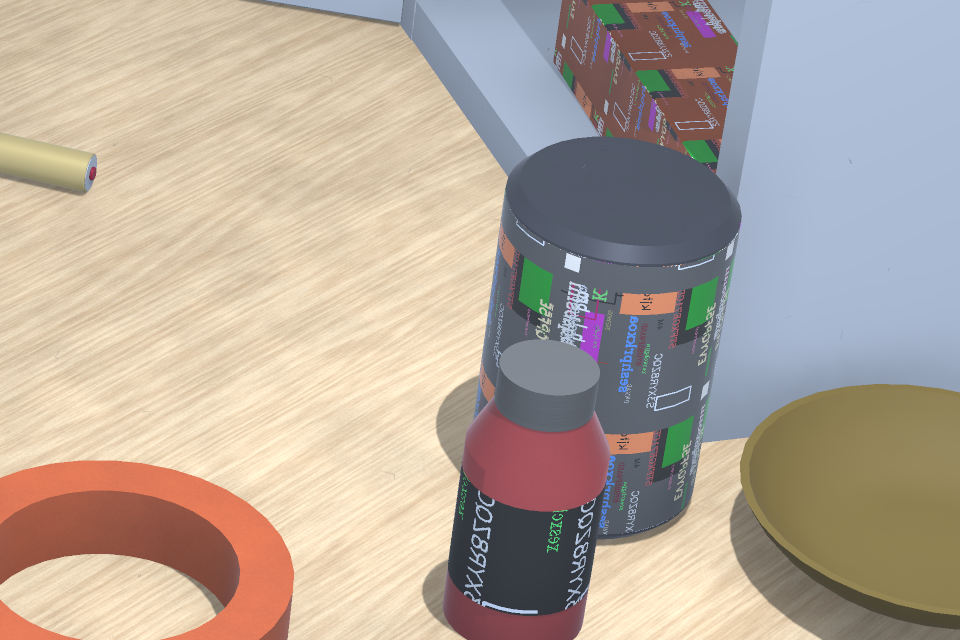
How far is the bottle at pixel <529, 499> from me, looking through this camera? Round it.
It's roughly 111 cm from the lens.
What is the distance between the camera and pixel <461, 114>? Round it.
142 cm, roughly.
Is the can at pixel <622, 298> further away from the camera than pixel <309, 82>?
no
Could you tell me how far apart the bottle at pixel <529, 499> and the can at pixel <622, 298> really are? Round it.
7 cm or so.
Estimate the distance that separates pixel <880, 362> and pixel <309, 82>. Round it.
About 28 cm apart.
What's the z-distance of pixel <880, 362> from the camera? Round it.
Estimated at 126 cm.
